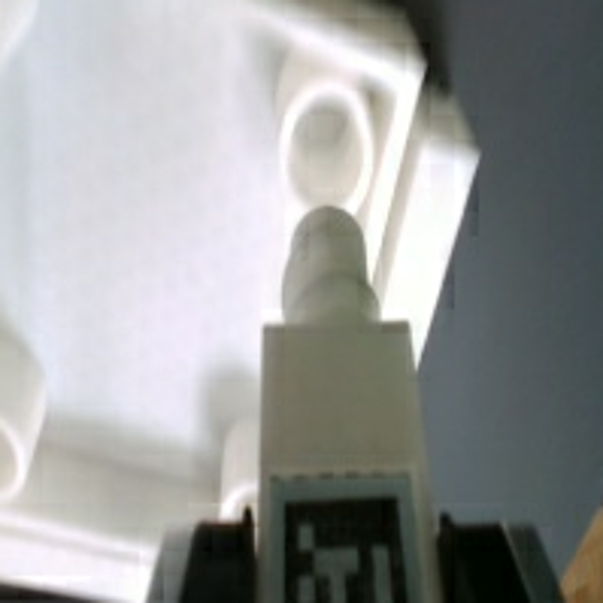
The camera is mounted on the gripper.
Question: What is the distance between the camera and the spot at column 165, row 328? A rough figure will do.
Answer: 21 centimeters

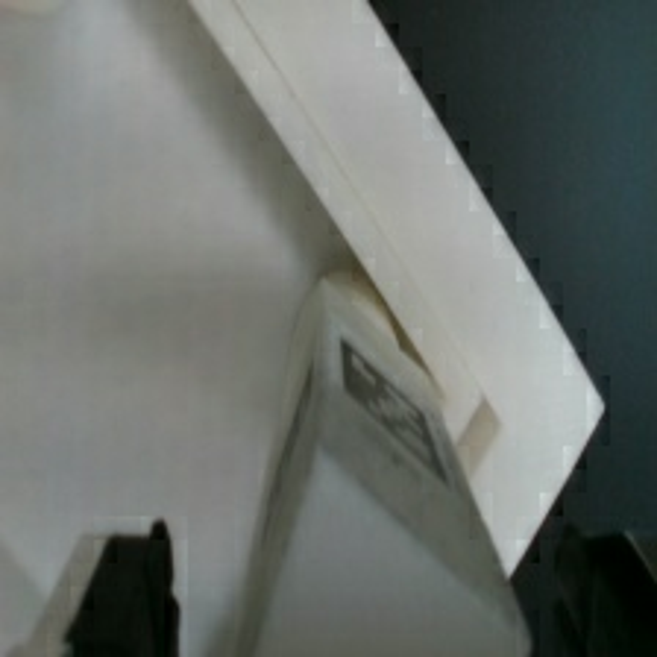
Question: What is the distance between the camera and the spot at column 253, row 250? A rough figure will do.
Answer: 14 centimeters

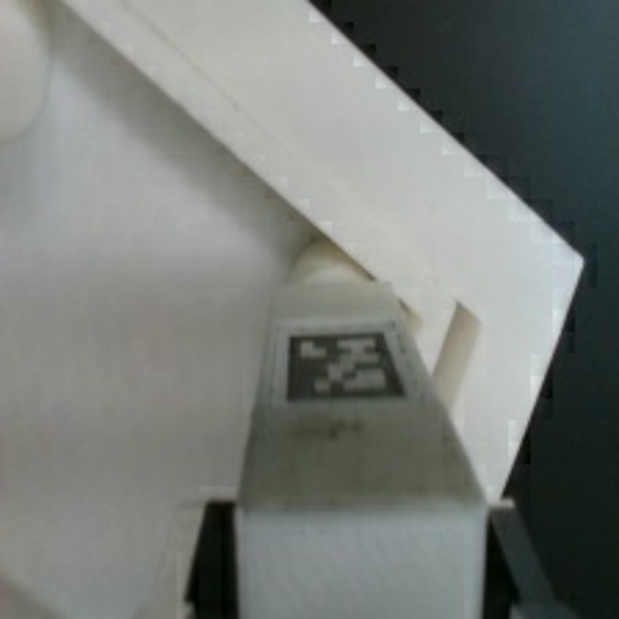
Question: What is the distance between the camera and the spot at column 23, row 515? A rough figure will do.
Answer: 16 centimeters

